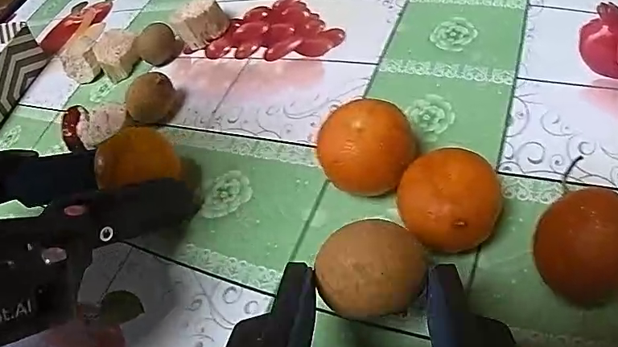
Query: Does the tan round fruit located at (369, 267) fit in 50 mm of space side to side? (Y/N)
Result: Y
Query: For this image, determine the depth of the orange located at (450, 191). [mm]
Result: 136
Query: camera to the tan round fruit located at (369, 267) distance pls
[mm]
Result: 113
